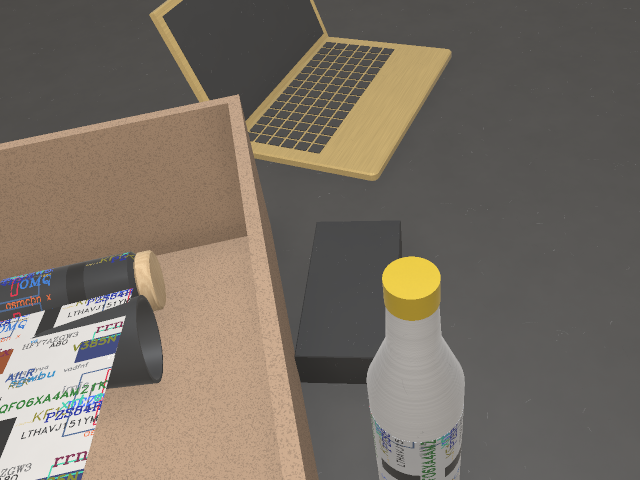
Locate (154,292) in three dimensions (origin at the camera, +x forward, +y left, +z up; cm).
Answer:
(60.7, 15.6, -5.0)

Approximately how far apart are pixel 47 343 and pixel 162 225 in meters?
0.185

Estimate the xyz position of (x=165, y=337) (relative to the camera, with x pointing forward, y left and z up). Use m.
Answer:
(0.621, 0.149, -0.094)

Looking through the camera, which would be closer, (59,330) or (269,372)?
(269,372)

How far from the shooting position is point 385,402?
1.245 ft

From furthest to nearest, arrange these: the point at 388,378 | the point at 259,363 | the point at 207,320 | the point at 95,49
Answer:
the point at 95,49 → the point at 207,320 → the point at 259,363 → the point at 388,378

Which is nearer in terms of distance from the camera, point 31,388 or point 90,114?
point 31,388

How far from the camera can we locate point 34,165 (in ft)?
1.980

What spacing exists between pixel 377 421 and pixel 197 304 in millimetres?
296

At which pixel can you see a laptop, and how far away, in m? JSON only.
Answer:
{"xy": [301, 80], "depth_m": 0.919}

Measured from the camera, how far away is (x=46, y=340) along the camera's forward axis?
54.1 centimetres

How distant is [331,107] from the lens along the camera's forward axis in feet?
2.812

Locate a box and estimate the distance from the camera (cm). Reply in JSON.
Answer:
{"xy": [345, 300], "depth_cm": 57.8}

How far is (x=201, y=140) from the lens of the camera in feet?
2.027

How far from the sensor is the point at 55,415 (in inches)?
18.23

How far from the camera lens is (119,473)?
524 mm

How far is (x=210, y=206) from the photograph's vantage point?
67.4 cm

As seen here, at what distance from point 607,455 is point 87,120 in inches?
31.14

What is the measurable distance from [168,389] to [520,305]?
1.088 feet
